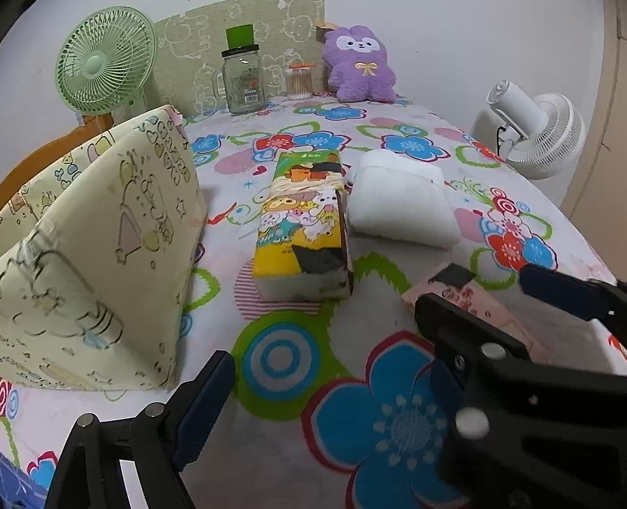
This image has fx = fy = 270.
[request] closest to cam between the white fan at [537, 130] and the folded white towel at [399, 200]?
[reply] The folded white towel.
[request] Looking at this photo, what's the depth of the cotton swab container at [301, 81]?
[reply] 49.2 centimetres.
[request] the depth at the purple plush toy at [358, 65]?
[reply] 43.6 centimetres.
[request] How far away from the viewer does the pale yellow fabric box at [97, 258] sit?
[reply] 7.2 centimetres.
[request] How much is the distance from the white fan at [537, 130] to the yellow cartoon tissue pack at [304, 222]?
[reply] 71.1 centimetres.
